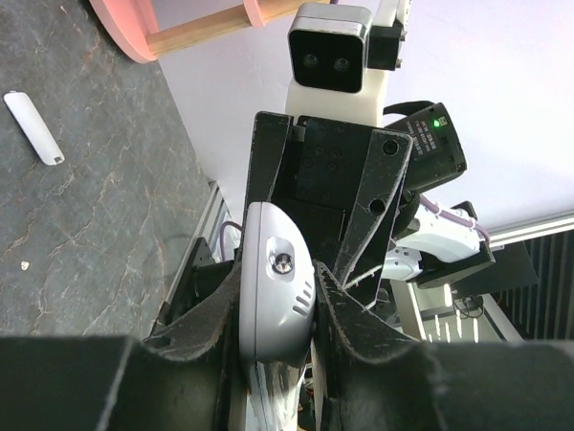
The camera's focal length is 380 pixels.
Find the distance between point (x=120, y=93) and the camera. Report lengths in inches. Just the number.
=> 18.6
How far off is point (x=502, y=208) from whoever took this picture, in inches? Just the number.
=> 32.5
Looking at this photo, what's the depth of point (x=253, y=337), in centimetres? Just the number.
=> 9.2
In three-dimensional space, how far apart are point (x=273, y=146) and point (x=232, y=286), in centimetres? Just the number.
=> 11.8
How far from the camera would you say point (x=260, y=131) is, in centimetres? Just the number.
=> 21.4
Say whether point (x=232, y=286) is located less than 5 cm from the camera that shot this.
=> No.
